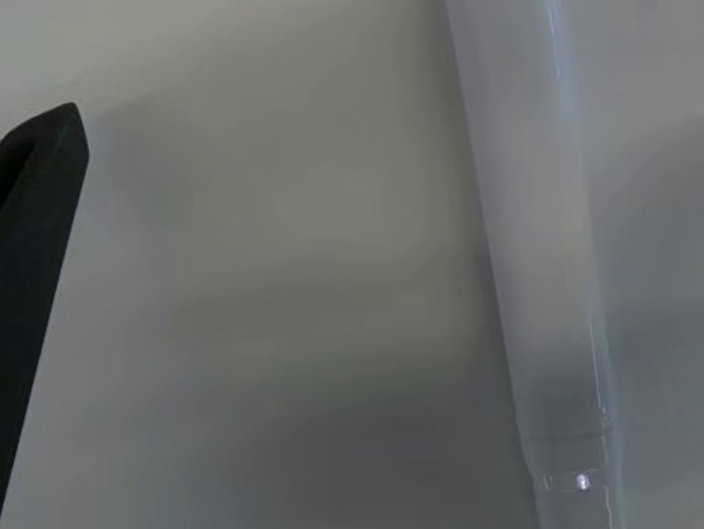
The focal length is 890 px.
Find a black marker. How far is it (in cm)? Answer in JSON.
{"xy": [522, 189], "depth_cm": 13.7}
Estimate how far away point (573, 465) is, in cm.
14.2
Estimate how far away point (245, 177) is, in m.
0.147
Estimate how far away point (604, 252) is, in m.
0.145
